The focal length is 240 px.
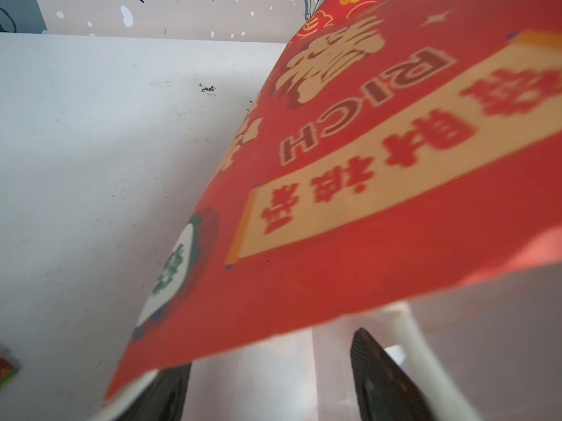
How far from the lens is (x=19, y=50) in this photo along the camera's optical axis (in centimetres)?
29.3

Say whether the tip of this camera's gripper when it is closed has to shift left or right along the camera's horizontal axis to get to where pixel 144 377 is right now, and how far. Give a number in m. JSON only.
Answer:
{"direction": "left", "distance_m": 0.034}

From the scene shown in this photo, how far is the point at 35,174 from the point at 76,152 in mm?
43

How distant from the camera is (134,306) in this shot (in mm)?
208

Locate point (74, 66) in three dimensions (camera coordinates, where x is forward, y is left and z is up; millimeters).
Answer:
(314, 290, 189)

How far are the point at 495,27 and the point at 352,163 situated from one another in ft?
0.194

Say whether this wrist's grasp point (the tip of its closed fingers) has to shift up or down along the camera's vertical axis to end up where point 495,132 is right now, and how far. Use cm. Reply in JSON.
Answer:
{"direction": "up", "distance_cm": 6.5}

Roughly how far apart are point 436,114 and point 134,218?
0.884 ft

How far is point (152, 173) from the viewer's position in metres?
0.279

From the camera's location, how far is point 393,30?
11.2cm

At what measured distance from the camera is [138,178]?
0.883 ft

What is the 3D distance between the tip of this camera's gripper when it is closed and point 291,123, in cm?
8.9

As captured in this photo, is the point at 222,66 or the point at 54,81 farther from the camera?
the point at 222,66

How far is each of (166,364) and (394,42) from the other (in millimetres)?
141

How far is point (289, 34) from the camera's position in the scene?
60.7cm

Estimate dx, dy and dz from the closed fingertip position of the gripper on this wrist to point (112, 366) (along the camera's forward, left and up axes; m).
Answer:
(0.088, 0.128, -0.066)

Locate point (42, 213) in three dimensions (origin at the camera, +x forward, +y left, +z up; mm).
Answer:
(215, 227, -3)

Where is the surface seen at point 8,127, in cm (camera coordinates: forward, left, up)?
(24.0, 29.5, 8.4)

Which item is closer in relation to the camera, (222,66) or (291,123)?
(291,123)

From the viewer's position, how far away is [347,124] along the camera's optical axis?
0.281 feet

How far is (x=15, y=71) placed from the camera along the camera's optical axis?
27.7 cm

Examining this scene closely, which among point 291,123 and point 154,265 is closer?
point 291,123

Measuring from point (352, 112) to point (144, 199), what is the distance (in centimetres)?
25.0

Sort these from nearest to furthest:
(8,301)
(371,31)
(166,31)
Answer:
(371,31) < (8,301) < (166,31)

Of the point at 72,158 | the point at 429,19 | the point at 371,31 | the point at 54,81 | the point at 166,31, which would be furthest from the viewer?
the point at 166,31

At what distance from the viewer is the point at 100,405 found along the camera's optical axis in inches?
6.72

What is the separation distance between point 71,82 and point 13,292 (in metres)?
0.259
